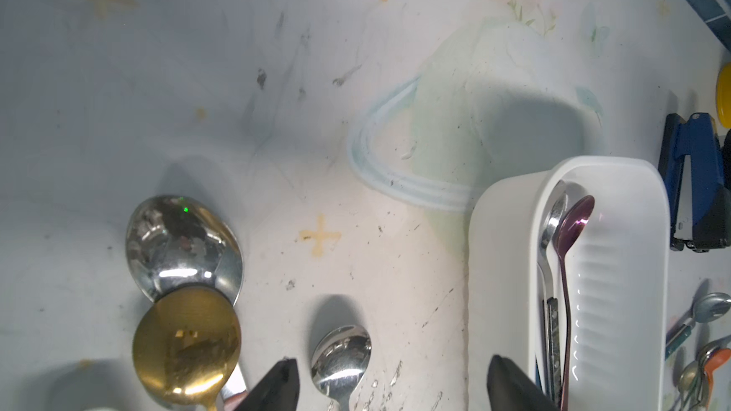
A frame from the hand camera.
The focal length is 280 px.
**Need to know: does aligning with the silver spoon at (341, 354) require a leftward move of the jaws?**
yes

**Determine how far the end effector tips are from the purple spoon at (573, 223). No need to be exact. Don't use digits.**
twenty-two centimetres

